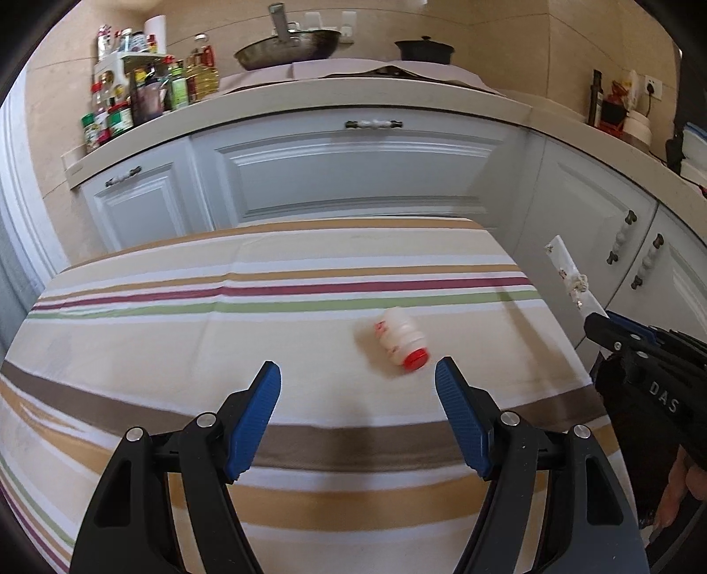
- How far is the red cap at (416, 359) located from the wrapper at (570, 278)? (in m)
- The estimated distance from the wrapper at (570, 278) to the red cap at (416, 359) is 0.135 m.
- How far is the striped tablecloth at (176, 353) located from the spot at (472, 323)? (in m)
- The estimated distance from the spot at (472, 323) to the striped tablecloth at (176, 353) is 0.229 m.
- How far is the spot at (391, 393) located from the spot at (310, 459)? (in m)
- The estimated distance from the spot at (310, 459) to the spot at (391, 393) is 0.062 m.
- How far is the spot at (284, 283) located from the spot at (388, 501)? (in m)
- The estimated distance from the spot at (388, 501) to the spot at (284, 283) is 0.186 m.
- How far is the spot at (323, 380) located from the spot at (342, 95)? (in m)
- The estimated distance from the spot at (342, 95) to the spot at (323, 380) is 0.506 m.
- Let me know the depth of the striped tablecloth at (176, 353). (in m)
- Along the camera's viewing axis, the striped tablecloth at (176, 353) is 0.172 m out.
